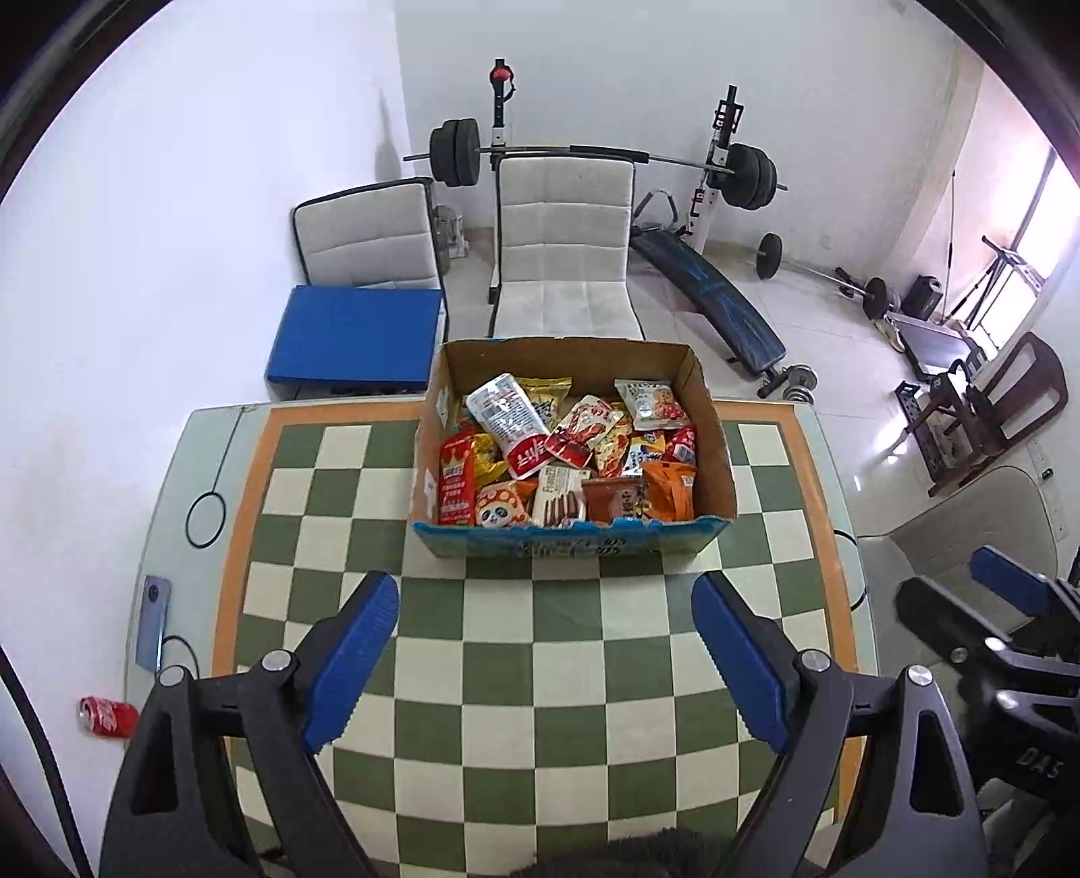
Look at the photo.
What's the minimum gripper opening that fits around the white-and-red pouch at x=497, y=404? Use cm. 5.8 centimetres
what depth is the white-and-red pouch at x=497, y=404 at
Use cm. 48.4 centimetres
What's the biggest dimension of the white-and-red pouch at x=497, y=404? Use cm. 11.9 centimetres
